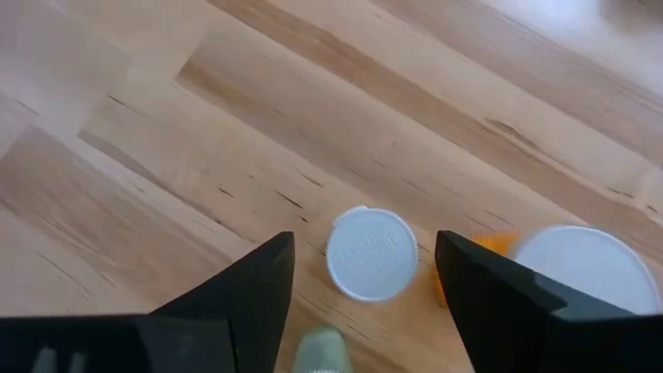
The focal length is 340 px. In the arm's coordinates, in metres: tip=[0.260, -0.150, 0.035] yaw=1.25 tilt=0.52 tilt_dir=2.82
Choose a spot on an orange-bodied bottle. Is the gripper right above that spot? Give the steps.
Orange-bodied bottle: pixel (570, 266)
Going straight down, the gripper lands at: (361, 243)
Gap right in the picture ≈ 0.050 m
Gap up in the picture ≈ -0.005 m
Picture right, in the arm's axes = (cos(yaw), sin(yaw)) = (cos(1.25), sin(1.25)) = (0.315, 0.949)
Picture up, in the arm's axes = (-sin(yaw), cos(yaw)) = (-0.949, 0.315)
Move = gap right × picture right + gap up × picture up = 0.050 × (0.315, 0.949) + (-0.005) × (-0.949, 0.315) = (0.020, 0.046) m
New position = tip + move = (0.260, -0.150) + (0.020, 0.046) = (0.280, -0.104) m
Distance to move = √(0.020² + 0.046²) = 0.050 m
Lined up (within 0.02 m)? 0.050 ≥ 0.02, so no
